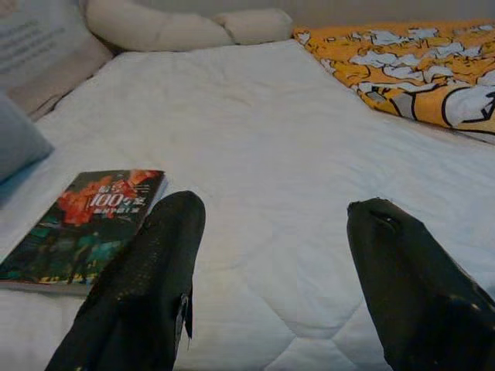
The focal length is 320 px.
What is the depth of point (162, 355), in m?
0.07
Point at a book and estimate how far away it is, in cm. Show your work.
Position in the image: (86, 219)
Endpoints: (37, 284), (136, 169)
Span in the image = √((136 - 37)² + (284 - 169)²) = 152 px
Physical span ≈ 20.4 cm
Depth = focal length · physical span / span in the image = 320 · 20.4 / 152 = 42.9 cm
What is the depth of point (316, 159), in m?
0.51
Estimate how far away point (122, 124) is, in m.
0.66
